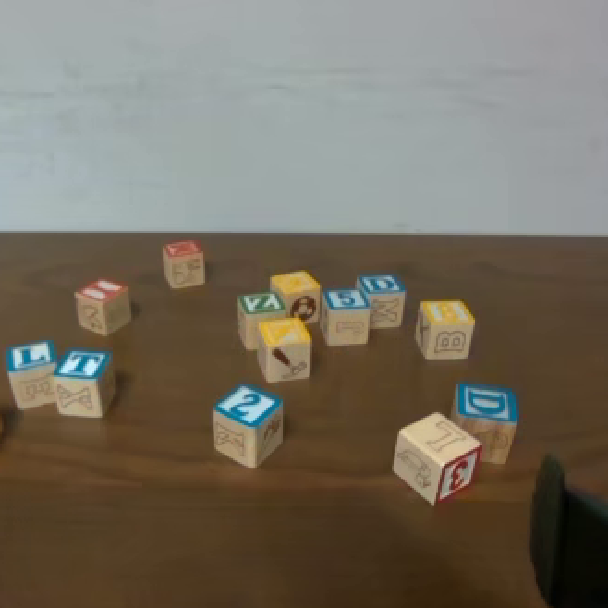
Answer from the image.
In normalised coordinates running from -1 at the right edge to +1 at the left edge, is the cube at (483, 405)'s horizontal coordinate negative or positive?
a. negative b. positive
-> a.
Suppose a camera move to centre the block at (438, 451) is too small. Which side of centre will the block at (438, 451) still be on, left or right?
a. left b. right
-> b.
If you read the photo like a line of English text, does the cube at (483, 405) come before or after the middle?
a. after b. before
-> a.
